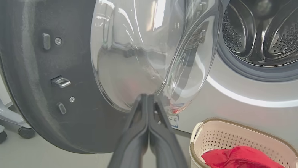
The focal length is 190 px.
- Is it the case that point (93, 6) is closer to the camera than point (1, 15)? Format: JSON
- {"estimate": false}
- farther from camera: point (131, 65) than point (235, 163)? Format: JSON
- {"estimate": false}
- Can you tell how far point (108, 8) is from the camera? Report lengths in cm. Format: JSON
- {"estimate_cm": 21.9}
